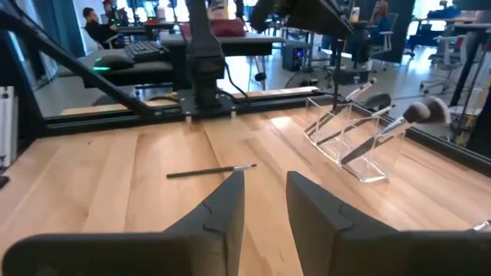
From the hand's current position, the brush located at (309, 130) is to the right.
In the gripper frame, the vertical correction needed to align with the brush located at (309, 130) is 11.4 cm down.
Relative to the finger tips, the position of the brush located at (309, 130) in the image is higher.
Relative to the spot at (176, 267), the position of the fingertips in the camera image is higher.
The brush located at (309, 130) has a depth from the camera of 53.4 cm.
